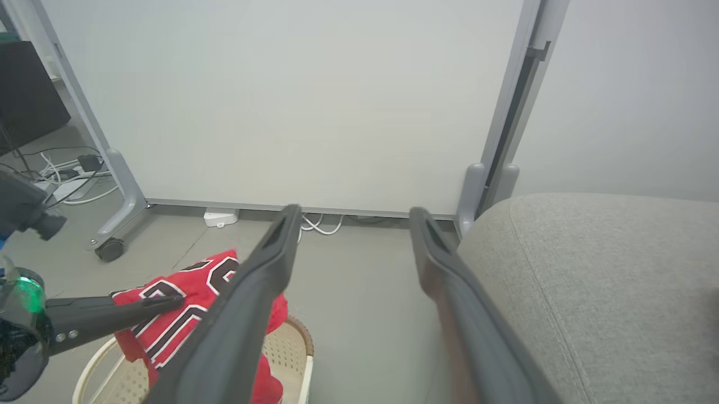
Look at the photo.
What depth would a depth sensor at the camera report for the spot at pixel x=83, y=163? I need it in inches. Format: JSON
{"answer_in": 41.9}
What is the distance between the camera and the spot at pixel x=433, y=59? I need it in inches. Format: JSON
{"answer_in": 20.7}
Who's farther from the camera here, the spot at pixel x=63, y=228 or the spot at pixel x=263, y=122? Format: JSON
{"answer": "spot at pixel x=63, y=228"}
